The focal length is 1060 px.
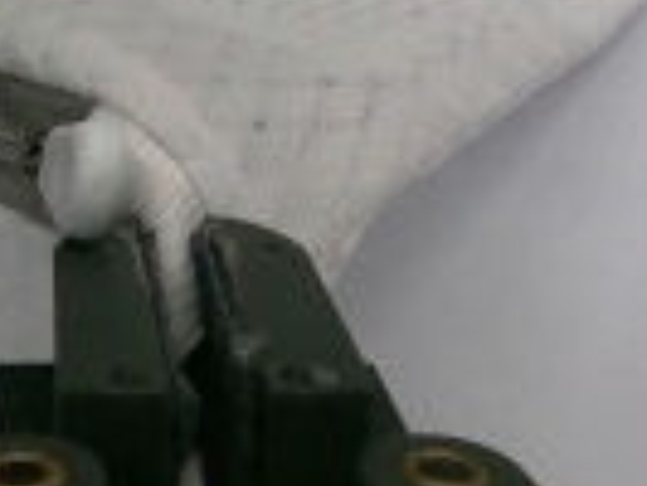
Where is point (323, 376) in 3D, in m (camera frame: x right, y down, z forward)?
(0.000, 0.010, 0.076)

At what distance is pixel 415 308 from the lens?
0.581 feet

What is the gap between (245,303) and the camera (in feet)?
0.279

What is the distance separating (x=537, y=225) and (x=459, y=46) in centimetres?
4.0

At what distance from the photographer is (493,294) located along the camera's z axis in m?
0.181

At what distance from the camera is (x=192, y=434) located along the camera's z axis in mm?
86

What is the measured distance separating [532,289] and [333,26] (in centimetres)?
6.5

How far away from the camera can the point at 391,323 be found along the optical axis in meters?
0.175

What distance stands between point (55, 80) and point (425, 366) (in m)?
0.083

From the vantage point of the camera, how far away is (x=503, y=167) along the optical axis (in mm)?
199

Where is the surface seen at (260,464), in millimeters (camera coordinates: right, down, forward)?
(-5, 16, 75)

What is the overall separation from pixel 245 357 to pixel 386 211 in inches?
4.44

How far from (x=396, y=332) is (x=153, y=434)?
0.338ft

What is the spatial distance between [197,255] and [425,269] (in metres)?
0.091

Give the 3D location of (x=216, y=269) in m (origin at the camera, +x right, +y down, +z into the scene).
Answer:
(-0.009, 0.002, 0.091)

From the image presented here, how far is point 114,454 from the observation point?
0.073m

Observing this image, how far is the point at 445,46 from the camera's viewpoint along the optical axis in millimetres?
209

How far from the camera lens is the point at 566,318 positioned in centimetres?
18.0
